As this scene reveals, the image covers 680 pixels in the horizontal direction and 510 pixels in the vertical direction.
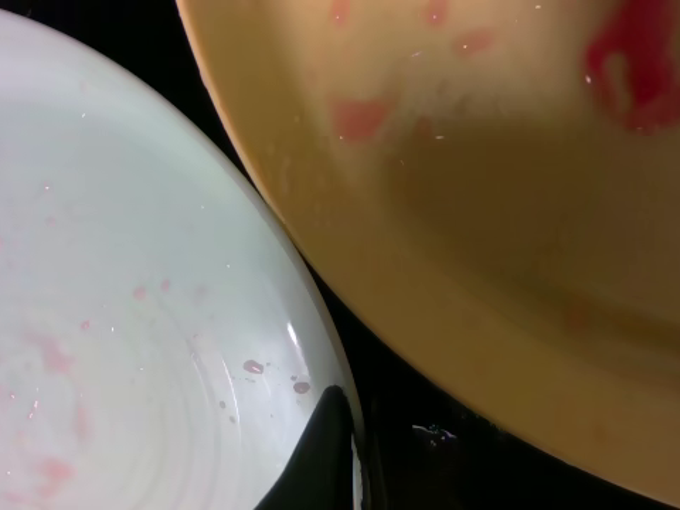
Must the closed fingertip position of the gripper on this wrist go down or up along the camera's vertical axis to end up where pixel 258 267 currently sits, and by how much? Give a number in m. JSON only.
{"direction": "up", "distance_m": 0.032}

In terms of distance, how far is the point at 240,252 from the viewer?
93 millimetres

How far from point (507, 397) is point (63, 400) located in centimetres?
10.5

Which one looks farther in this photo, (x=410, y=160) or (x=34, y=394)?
(x=34, y=394)

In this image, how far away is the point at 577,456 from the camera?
0.238 feet

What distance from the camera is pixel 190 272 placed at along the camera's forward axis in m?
0.10

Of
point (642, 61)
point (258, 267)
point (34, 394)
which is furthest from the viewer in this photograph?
point (34, 394)

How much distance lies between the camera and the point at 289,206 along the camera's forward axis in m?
0.07

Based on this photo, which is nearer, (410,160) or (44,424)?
(410,160)

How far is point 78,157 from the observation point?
98 millimetres

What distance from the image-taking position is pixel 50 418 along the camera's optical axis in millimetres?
117

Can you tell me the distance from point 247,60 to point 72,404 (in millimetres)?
96

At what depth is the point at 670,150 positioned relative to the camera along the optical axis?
6.9cm

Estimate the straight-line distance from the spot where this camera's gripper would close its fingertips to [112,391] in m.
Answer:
0.06

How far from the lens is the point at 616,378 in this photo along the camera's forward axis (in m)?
0.08

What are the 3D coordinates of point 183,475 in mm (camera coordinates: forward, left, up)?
(109, 37, -52)

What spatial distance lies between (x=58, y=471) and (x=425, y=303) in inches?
4.28

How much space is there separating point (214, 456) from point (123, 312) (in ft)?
0.13

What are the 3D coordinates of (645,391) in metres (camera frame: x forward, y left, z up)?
(0.075, -0.051, -0.023)

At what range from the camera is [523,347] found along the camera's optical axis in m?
0.08

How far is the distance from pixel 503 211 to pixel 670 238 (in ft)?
0.09

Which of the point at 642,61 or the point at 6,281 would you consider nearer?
the point at 642,61

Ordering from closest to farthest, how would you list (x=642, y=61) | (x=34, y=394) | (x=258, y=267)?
(x=642, y=61) < (x=258, y=267) < (x=34, y=394)

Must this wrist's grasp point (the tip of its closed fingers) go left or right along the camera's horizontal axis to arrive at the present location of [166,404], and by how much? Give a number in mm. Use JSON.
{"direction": "left", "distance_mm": 41}

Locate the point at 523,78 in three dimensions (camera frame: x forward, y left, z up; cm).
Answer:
(6.9, -2.8, 2.7)

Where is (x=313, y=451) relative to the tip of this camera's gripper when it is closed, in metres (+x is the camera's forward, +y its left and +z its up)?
(-0.027, 0.005, 0.005)
